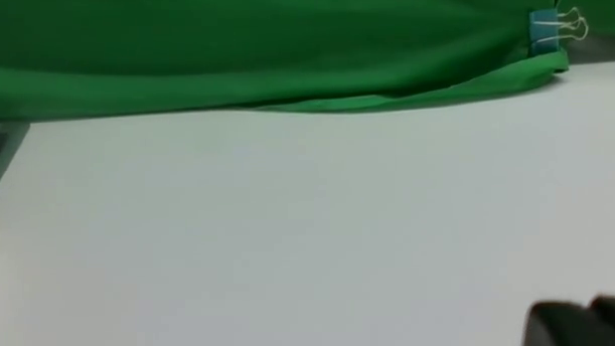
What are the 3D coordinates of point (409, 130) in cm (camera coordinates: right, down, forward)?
(5.8, -2.5, 52.7)

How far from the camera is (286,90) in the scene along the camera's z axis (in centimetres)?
56.7

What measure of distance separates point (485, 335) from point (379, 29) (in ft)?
0.82

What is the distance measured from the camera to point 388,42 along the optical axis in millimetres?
567

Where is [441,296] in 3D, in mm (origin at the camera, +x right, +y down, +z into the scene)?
(55, 51, 387)

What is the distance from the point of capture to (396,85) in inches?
22.44

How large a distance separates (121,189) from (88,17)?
123 mm

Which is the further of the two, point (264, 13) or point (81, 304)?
point (264, 13)

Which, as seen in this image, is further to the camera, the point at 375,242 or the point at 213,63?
the point at 213,63

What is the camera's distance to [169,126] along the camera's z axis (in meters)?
0.55

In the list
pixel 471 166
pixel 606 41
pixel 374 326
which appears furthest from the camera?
pixel 606 41

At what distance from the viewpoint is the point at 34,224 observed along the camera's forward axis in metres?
0.46

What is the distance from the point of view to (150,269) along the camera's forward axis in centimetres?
41.5

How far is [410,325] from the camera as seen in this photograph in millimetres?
370

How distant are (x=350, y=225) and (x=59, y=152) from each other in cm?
19.3

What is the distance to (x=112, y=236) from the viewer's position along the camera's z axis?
442mm

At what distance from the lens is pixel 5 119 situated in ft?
1.84

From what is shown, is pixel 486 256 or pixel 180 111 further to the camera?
pixel 180 111

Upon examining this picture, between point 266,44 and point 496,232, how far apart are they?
20.4 centimetres

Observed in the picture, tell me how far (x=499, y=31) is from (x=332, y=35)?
0.10m

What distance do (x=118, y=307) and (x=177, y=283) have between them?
29 mm

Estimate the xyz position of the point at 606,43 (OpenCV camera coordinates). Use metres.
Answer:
(0.199, -0.087, 0.622)

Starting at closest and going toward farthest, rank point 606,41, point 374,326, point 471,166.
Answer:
point 374,326 → point 471,166 → point 606,41
